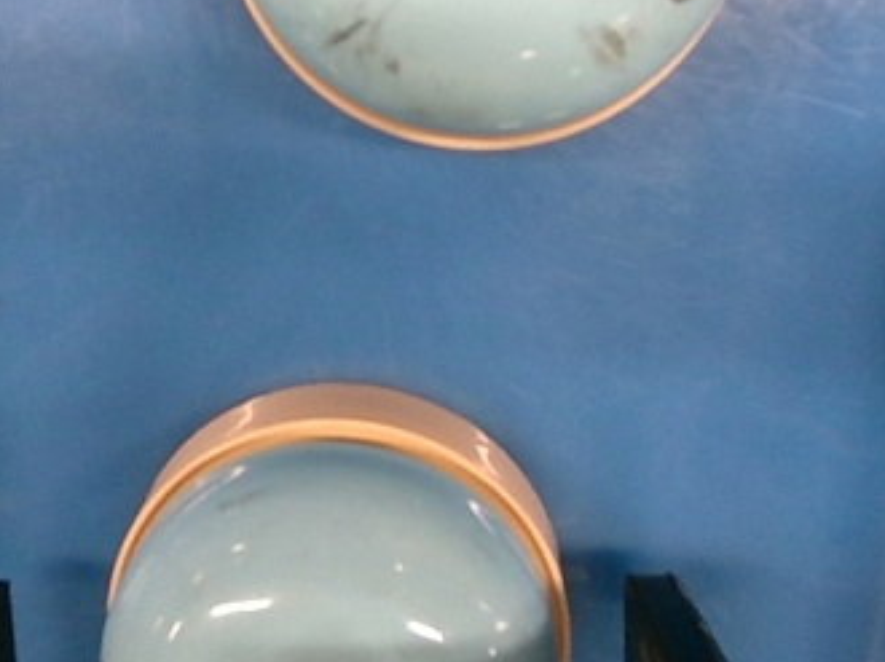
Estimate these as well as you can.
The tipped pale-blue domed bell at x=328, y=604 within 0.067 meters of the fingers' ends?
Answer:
yes
